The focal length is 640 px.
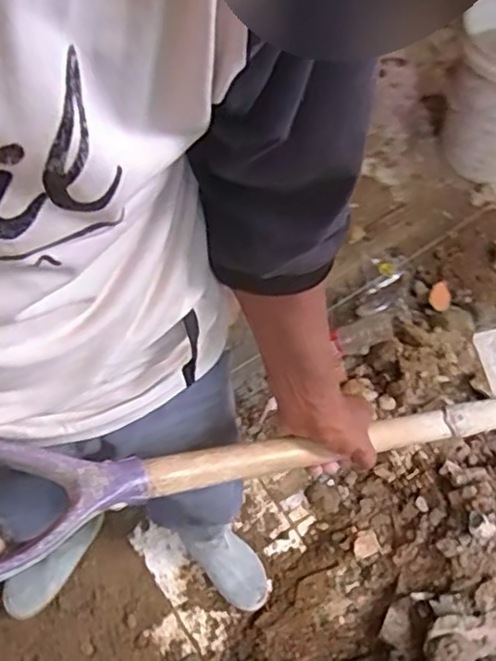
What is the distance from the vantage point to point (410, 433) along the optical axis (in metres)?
0.709

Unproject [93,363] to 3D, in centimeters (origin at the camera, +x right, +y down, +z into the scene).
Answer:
(-10.3, 2.3, 44.2)

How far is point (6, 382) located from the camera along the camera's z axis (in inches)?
15.91

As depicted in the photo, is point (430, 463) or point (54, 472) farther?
point (430, 463)

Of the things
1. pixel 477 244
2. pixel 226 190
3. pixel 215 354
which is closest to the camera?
pixel 226 190

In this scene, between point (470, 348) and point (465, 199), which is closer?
point (470, 348)

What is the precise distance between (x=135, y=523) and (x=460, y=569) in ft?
2.176

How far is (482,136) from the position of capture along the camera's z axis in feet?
5.556

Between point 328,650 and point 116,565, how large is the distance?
1.503 ft

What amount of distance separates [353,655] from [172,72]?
1.105 meters

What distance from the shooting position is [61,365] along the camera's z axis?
0.414 meters

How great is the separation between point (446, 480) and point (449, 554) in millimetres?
161

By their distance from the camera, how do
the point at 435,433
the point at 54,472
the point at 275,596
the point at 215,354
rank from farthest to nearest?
the point at 275,596
the point at 435,433
the point at 215,354
the point at 54,472

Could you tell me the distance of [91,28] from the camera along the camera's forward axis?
22.3 centimetres

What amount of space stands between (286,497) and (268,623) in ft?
0.878

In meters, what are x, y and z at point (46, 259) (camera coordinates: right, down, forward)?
(-0.093, -0.032, 0.314)

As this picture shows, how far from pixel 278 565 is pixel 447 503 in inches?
14.49

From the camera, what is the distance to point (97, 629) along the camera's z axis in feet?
3.978

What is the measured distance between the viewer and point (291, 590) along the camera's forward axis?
4.028 feet

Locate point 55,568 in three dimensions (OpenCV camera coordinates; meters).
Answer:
(-0.376, 0.466, 1.241)

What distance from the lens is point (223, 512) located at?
0.894 meters

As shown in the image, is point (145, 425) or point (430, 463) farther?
point (430, 463)

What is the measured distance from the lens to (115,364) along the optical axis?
0.461m
